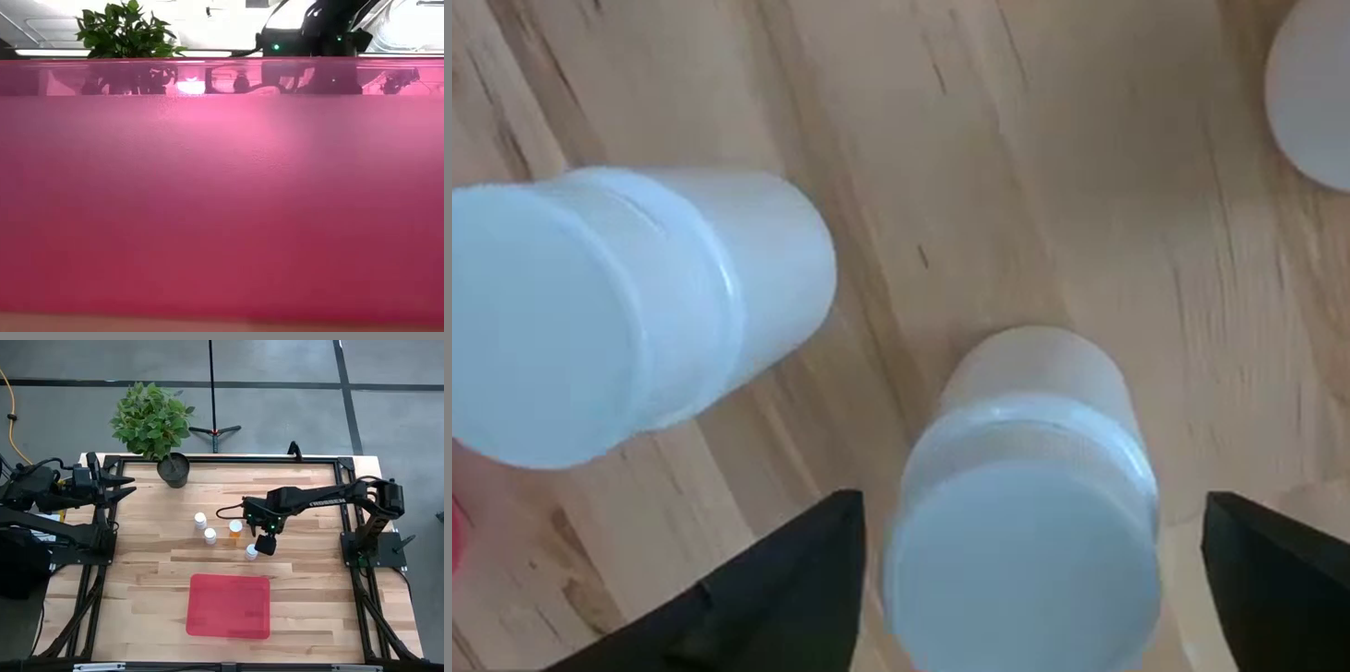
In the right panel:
Q: Guess how far the white-capped bottle at 1027,516 is from the lens. Use centimetres. A rough figure will do. Leave out the unit.
A: 9
